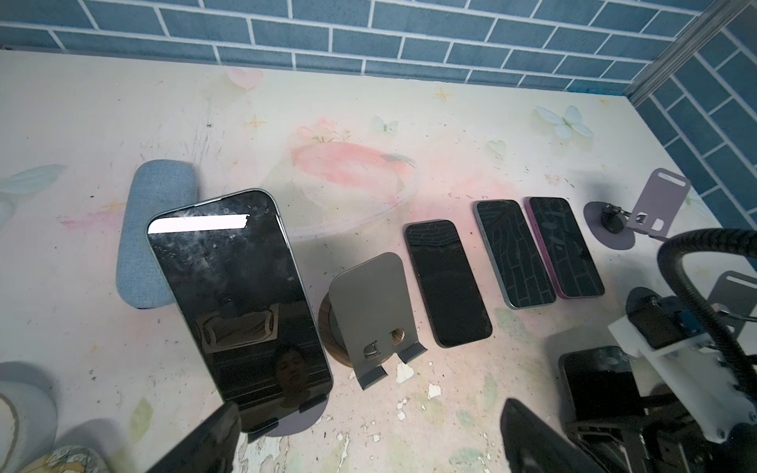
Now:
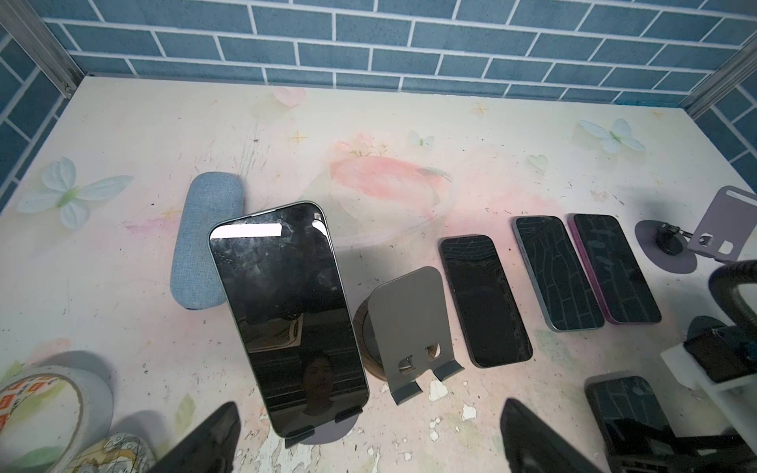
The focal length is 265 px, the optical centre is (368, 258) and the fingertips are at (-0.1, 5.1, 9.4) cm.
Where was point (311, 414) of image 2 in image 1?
[288, 407]
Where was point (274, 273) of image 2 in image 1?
[224, 265]
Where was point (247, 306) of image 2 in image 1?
[197, 302]
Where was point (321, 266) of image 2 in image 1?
[275, 257]
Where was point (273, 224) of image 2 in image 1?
[220, 214]
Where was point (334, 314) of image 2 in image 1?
[299, 305]
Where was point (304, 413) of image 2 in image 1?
[281, 406]
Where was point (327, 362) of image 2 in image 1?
[298, 355]
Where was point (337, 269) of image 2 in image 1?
[292, 259]
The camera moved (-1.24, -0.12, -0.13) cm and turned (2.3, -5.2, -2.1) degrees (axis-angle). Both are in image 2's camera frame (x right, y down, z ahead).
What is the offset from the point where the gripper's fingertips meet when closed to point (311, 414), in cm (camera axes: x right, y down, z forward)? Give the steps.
In image 1: (288, 407)
Lens distortion: small
Without the rotation = (288, 407) rotated by (-2.3, 5.2, 2.1) degrees = (307, 415)
Disparity in x = 307 - 311 = -4 px, too small to triangulate
Estimated depth: about 18.7 cm
Right of the camera: about -4.0 cm
Down from the camera: about 10.2 cm
Offset = (right, down, depth) - fingertips = (-4.0, 10.2, 18.7) - (-0.1, 5.1, 9.4) = (-3.9, 5.1, 9.3) cm
Is that point where the fingertips would close? no
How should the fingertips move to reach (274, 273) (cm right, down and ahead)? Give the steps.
In image 1: (224, 265)
Lens distortion: small
Without the rotation = (224, 265) rotated by (-2.3, 5.2, 2.1) degrees = (253, 270)
Disparity in x = 253 - 274 = -21 px
Pixels from centre = 253 - 368 = -115 px
Depth = (focal length * move right - pixels from centre * move ahead) / disparity = (265 * (-1.24) - (-115) * (-0.13)) / (-21) = (-328.6 - 14.95) / (-21) = -343.55 / (-21) = 16.4 cm
Right of the camera = (x - centre x) * depth / focal length = (274 - 368) * 16.4 / 265 = -5.8 cm
Down from the camera = (y - centre y) * depth / focal length = (273 - 258) * 16.4 / 265 = 0.9 cm
Offset = (right, down, depth) - fingertips = (-5.8, 0.9, 16.4) - (-0.1, 5.1, 9.4) = (-5.7, -4.2, 7.0) cm
Is that point where the fingertips would close? no
